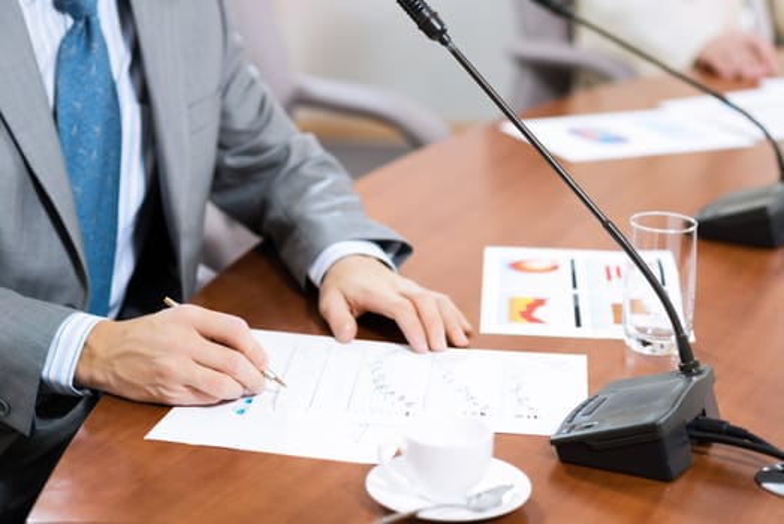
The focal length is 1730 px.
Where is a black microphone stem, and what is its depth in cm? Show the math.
Location: (590, 204)
Opposite edges: (449, 39), (697, 369)
Apparent span = sqrt((697 - 449)**2 + (369 - 39)**2) = 413 px
True span ~ 33.0 cm
Distance = focal length * true span / apparent span = 1730 * 33.0 / 413 = 138.2 cm
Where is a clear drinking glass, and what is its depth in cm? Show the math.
Location: (671, 273)
Opposite edges: (650, 354), (669, 211)
Apparent span = sqrt((669 - 650)**2 + (354 - 211)**2) = 144 px
True span ~ 13.4 cm
Distance = focal length * true span / apparent span = 1730 * 13.4 / 144 = 161.0 cm
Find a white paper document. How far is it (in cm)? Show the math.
Location: (379, 397)
Opposite edges: (148, 433), (585, 379)
Apparent span = sqrt((585 - 148)**2 + (433 - 379)**2) = 440 px
True span ~ 37.3 cm
Distance = focal length * true span / apparent span = 1730 * 37.3 / 440 = 146.7 cm
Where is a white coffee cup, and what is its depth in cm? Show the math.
Location: (445, 455)
Opposite edges: (395, 472), (492, 439)
Apparent span = sqrt((492 - 395)**2 + (472 - 439)**2) = 102 px
True span ~ 7.5 cm
Distance = focal length * true span / apparent span = 1730 * 7.5 / 102 = 127.2 cm
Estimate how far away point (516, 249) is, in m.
1.84
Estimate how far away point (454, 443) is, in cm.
127.6
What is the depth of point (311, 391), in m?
1.48
